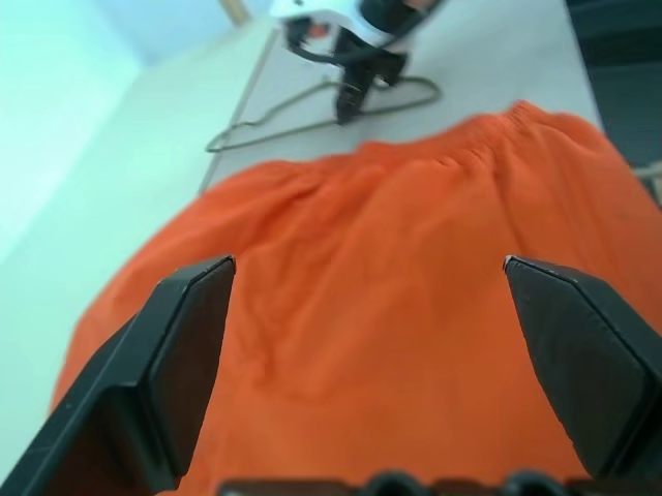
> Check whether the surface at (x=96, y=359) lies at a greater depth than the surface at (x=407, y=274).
no
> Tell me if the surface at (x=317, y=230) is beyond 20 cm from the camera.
yes
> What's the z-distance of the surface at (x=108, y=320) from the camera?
roughly 31.3 cm
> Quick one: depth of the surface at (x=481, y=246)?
roughly 23.4 cm
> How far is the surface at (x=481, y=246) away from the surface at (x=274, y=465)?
roughly 16.5 cm
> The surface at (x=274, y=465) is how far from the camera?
roughly 21.1 cm
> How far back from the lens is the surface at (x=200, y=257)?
roughly 32.0 cm
